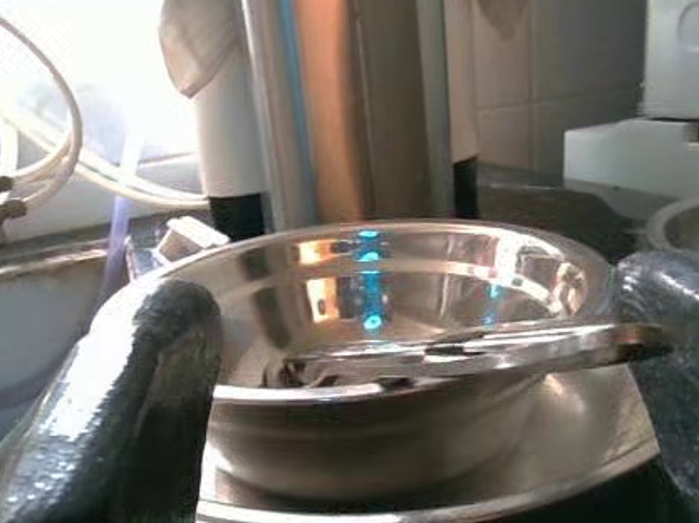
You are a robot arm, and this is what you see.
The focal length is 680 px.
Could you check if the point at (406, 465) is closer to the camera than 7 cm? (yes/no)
No
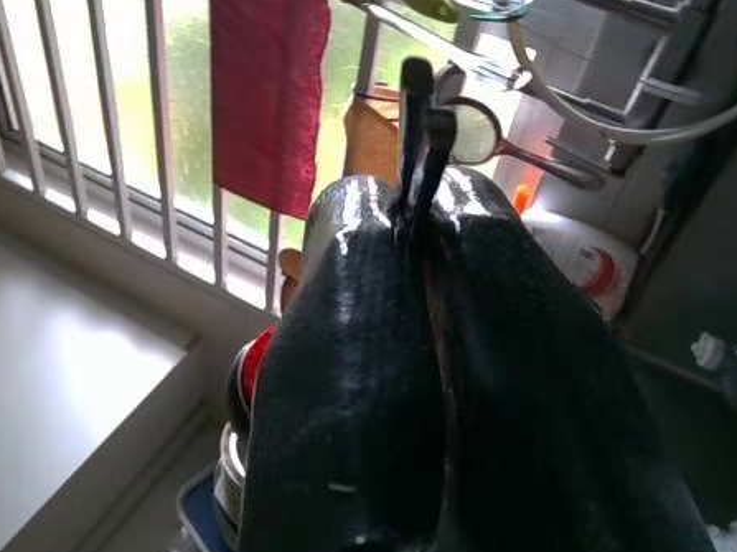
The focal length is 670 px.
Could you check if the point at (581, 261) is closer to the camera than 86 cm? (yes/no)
Yes
